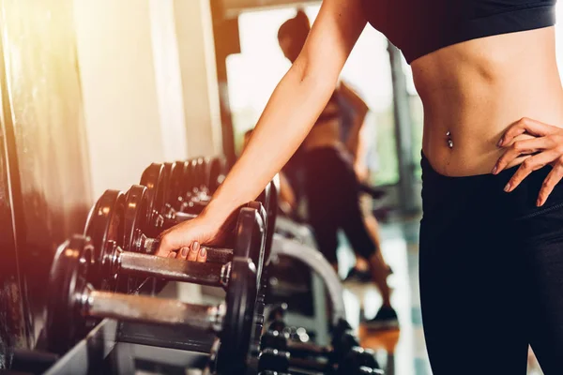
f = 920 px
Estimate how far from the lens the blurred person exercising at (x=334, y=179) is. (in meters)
4.303
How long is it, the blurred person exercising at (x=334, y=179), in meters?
1.507
